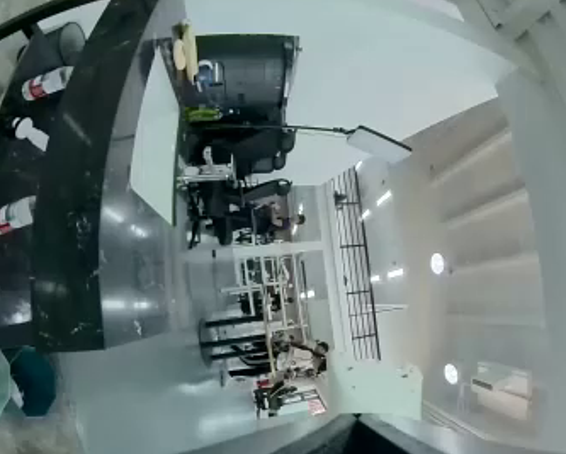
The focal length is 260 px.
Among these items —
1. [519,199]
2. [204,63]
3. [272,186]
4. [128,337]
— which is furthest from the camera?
[519,199]

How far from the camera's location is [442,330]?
560.5cm

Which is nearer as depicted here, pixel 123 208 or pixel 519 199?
pixel 123 208

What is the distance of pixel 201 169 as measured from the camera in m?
0.966

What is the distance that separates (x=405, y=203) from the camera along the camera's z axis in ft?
21.967

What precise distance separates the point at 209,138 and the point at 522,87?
7.771ft

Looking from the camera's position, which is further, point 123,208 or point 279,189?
point 279,189

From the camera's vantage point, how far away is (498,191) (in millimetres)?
4707

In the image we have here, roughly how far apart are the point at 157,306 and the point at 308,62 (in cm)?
205.2

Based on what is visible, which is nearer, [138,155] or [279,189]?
[138,155]

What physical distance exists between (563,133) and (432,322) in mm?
6170

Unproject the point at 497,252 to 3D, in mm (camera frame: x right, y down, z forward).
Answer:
(4921, 377, 4648)

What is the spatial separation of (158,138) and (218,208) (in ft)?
5.215

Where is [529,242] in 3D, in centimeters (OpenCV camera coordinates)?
(508.3, 4.9, 385.3)

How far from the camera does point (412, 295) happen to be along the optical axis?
617.7 cm

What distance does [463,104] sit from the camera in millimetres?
2768

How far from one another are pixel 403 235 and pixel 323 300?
2.853m

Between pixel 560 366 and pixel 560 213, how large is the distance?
101.1cm

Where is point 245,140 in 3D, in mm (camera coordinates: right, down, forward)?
(-312, -702, 2154)

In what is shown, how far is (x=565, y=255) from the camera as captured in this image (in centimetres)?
93.9

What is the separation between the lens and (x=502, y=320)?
4.178 metres

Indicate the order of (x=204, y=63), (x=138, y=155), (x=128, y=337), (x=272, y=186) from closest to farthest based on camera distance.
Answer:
(x=128, y=337) → (x=138, y=155) → (x=204, y=63) → (x=272, y=186)

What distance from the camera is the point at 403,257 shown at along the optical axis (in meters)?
6.444
